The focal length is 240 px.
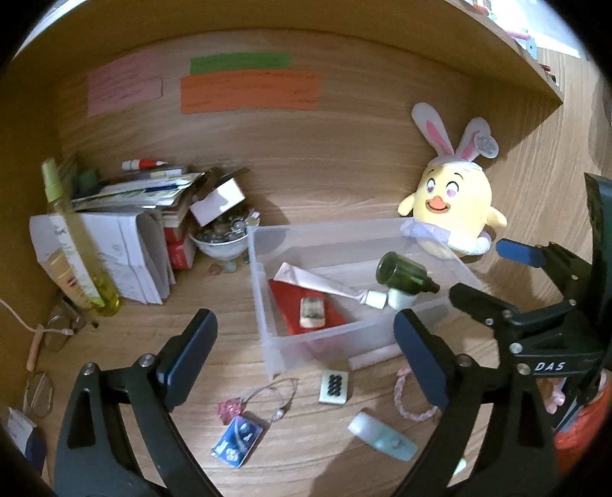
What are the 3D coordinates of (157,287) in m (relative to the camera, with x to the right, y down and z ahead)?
(-0.189, 0.051, 0.254)

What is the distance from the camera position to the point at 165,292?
272 mm

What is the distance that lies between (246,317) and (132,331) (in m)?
0.154

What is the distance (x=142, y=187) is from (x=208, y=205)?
0.096 m

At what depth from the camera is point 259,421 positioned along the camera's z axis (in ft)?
0.556

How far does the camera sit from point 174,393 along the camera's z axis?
0.061 m

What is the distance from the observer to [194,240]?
0.974 ft

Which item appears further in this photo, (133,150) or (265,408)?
(133,150)

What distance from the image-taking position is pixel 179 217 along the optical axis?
267 mm

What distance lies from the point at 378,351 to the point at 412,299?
88 millimetres

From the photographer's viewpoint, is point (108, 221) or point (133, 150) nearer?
point (108, 221)

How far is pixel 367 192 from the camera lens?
0.421 meters

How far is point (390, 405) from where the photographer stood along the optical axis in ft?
0.607

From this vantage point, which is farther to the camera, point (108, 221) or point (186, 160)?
point (186, 160)

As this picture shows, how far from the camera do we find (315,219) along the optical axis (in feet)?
1.411

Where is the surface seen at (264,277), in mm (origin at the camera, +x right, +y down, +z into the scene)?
(-55, 40, 311)

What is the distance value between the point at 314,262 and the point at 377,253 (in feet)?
0.349

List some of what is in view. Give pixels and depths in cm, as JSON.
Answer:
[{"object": "green bottle", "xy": [402, 273], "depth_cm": 25.3}, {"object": "tan block", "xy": [312, 312], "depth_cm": 23.4}, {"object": "charm", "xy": [229, 410], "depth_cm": 17.1}, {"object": "white tube", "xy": [318, 283], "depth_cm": 29.4}, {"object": "mahjong tile", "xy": [335, 386], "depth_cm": 19.1}, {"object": "yellow bunny-eared plush", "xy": [455, 218], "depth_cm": 31.2}]
